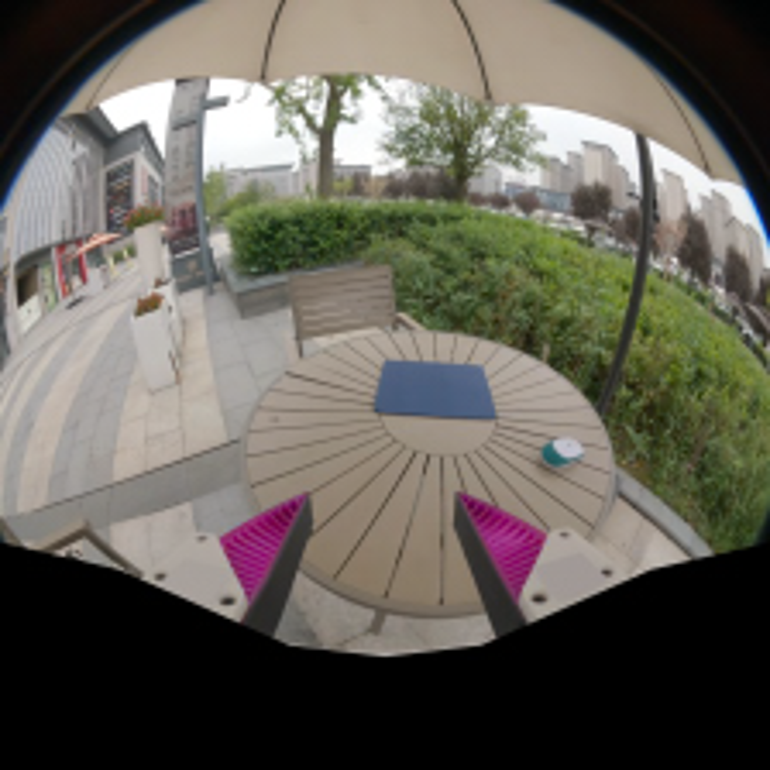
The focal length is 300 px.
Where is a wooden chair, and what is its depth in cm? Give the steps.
Location: (342, 304)
Opposite edges: (298, 315), (392, 294)
Size in the image = √((392 − 298)² + (315 − 294)²) = 96 px
Real size ≈ 44.2 cm
Distance from the camera = focal length × real size / size in the image = 300 × 44.2 / 96 = 138.1 cm
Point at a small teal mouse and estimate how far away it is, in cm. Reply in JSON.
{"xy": [562, 452], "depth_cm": 46.5}
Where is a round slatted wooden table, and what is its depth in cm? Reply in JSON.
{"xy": [397, 482], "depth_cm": 47.0}
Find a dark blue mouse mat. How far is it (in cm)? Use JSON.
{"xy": [434, 393], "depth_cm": 66.8}
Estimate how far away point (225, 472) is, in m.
1.380
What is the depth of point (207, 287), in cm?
399.6
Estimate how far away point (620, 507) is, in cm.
109.9
